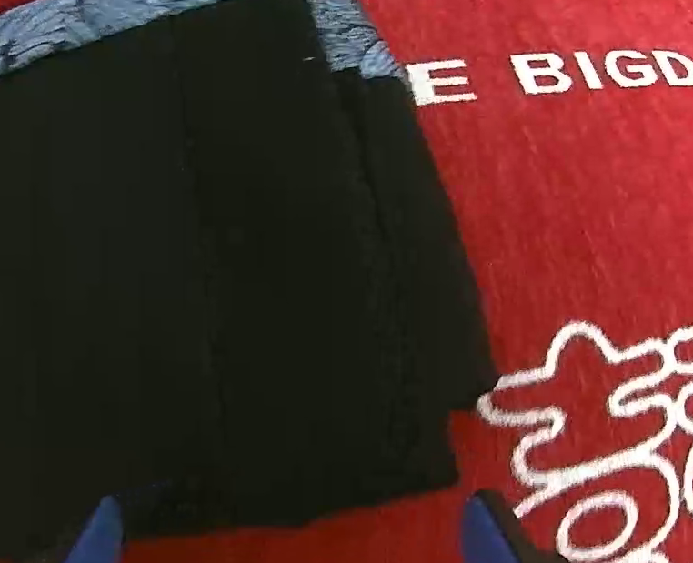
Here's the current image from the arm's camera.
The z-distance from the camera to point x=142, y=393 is 13.7 centimeters.
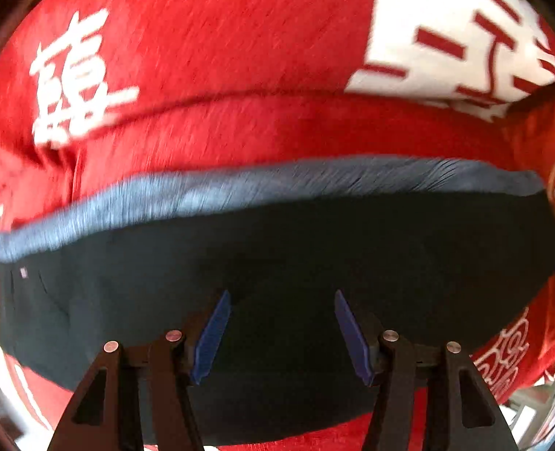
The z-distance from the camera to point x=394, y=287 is 13.9 centimeters.
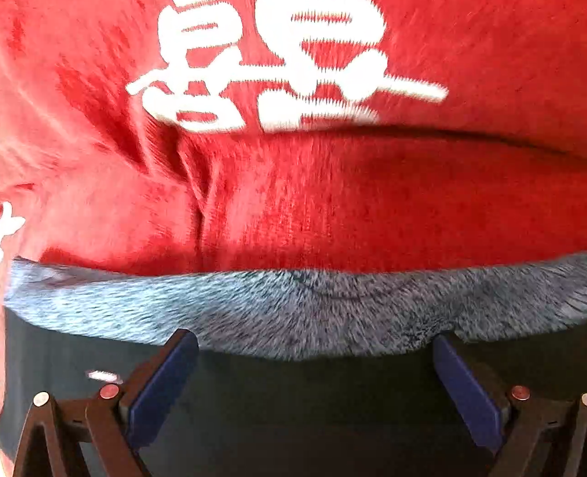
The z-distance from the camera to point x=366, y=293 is 12.8 centimeters.
